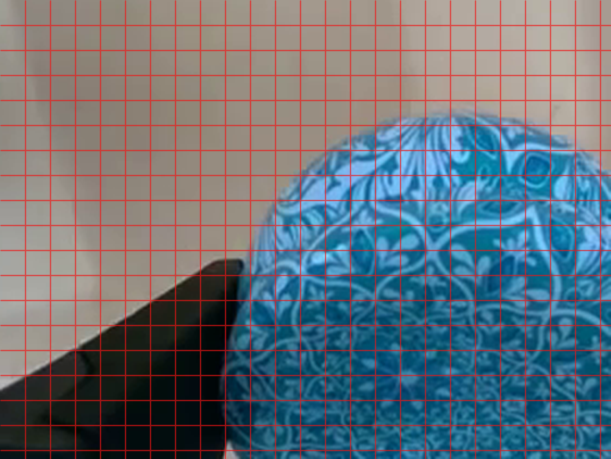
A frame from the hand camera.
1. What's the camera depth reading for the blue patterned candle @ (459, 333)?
77 mm
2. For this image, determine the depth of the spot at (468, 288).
75 mm
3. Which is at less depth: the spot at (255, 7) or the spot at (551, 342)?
the spot at (551, 342)
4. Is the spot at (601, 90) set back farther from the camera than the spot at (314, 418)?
yes
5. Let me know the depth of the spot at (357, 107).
180 mm
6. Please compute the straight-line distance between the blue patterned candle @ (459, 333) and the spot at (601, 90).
124 mm
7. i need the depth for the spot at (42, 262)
197 mm
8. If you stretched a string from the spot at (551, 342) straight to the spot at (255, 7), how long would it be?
126 mm
